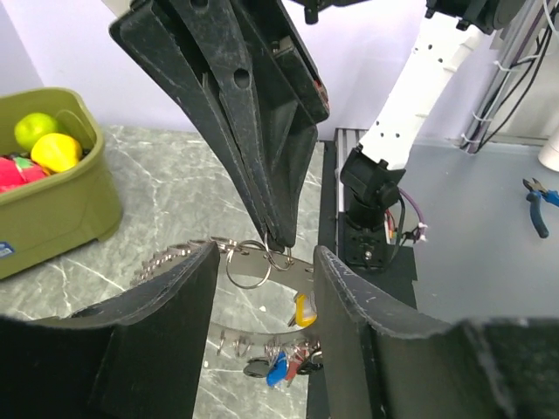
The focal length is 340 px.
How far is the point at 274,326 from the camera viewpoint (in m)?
0.480

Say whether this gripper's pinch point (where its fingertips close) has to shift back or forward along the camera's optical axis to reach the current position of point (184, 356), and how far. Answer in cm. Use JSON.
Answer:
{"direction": "back", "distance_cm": 4.9}

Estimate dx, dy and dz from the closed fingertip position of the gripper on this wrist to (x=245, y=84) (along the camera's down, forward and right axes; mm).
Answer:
(-74, 1, -8)

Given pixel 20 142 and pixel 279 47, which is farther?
pixel 20 142

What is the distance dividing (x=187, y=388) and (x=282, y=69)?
0.147 metres

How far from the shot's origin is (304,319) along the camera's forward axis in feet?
0.612

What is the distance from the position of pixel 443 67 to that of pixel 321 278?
0.392m

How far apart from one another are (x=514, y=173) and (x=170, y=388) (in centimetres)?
82.4

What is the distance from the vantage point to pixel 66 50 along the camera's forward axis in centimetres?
74.6

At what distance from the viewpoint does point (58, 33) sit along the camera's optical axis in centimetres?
72.2

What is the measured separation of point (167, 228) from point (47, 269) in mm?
193

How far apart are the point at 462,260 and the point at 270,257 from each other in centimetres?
50.1

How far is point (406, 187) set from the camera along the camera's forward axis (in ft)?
2.220

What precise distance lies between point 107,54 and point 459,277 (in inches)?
32.45

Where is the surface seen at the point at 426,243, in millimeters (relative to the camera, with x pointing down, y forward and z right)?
(53, 580, 252)

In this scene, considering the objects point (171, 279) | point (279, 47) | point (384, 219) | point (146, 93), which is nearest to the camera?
point (171, 279)

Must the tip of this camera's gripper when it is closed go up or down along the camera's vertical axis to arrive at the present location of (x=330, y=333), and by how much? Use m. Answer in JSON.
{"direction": "down", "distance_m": 0.019}

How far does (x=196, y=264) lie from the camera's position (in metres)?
0.118

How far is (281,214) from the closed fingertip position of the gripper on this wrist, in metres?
0.022

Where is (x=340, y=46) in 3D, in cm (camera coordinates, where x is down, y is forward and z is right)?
(-32.8, 67.6, 12.3)

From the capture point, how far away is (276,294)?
0.515m

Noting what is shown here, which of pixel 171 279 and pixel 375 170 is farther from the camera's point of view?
pixel 375 170

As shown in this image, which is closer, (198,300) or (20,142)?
(198,300)

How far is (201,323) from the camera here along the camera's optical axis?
0.119 metres

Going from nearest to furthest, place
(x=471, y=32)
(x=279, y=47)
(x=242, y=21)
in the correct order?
(x=242, y=21)
(x=279, y=47)
(x=471, y=32)

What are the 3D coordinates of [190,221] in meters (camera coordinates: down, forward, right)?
(0.017, 0.613, -0.157)

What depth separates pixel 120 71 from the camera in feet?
2.513
